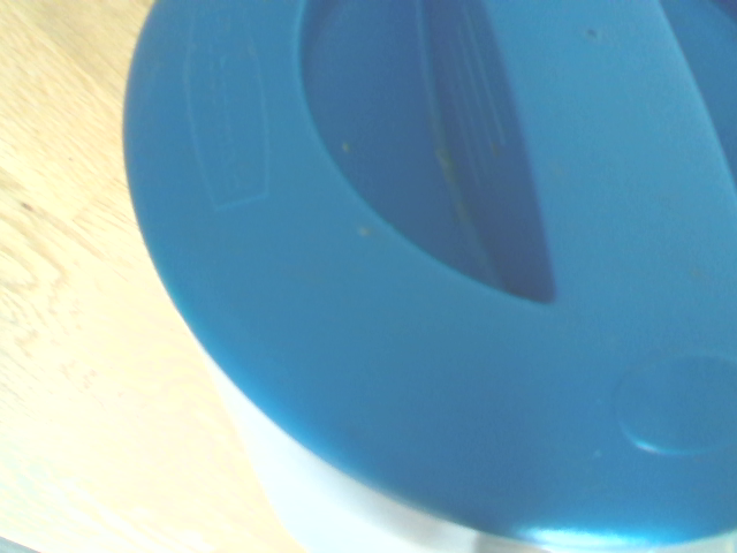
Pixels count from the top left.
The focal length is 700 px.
pixel (6, 43) depth value ... 247 mm
pixel (4, 297) z distance from camera ... 291 mm
pixel (53, 148) distance from lens ... 269 mm
